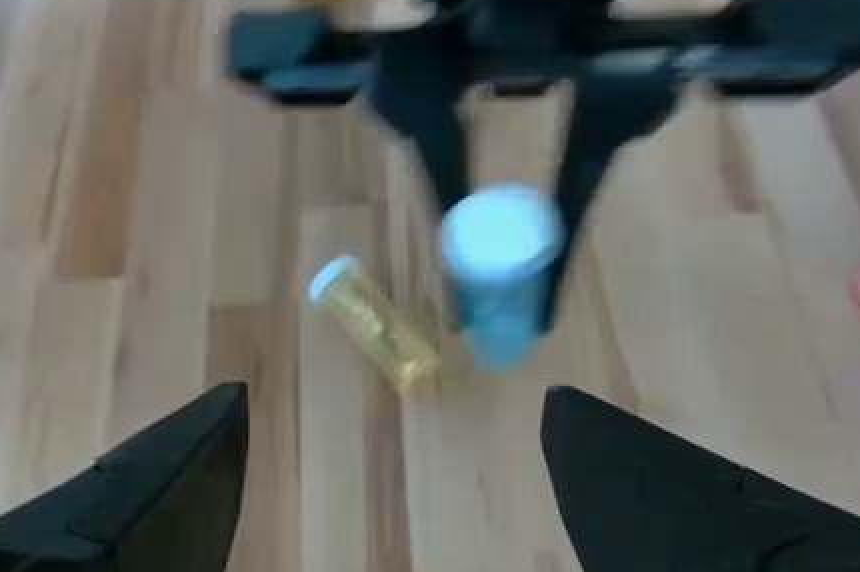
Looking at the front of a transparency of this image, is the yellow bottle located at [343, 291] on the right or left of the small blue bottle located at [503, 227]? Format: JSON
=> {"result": "left"}
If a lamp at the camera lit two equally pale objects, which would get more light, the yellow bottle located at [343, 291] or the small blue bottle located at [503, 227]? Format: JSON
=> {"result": "the small blue bottle"}
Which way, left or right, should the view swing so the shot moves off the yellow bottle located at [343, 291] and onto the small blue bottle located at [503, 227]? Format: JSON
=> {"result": "right"}
